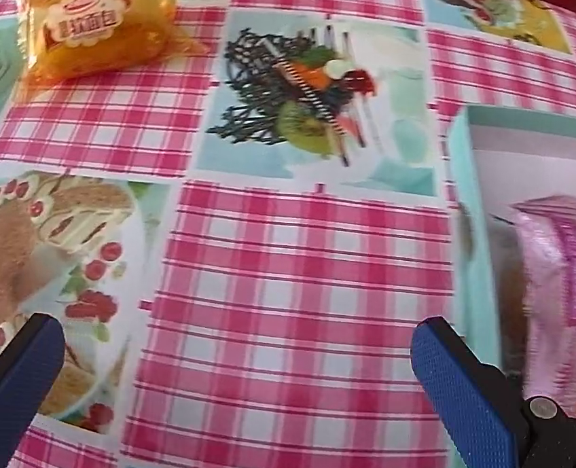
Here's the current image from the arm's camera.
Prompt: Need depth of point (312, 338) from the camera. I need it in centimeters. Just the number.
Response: 16.0

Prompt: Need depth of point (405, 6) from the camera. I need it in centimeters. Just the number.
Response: 23.8

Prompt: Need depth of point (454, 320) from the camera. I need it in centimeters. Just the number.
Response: 16.5

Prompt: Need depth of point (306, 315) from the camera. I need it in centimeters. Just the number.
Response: 16.5

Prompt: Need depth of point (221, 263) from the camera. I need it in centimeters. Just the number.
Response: 17.3

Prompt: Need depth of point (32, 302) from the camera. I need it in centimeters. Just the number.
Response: 15.8

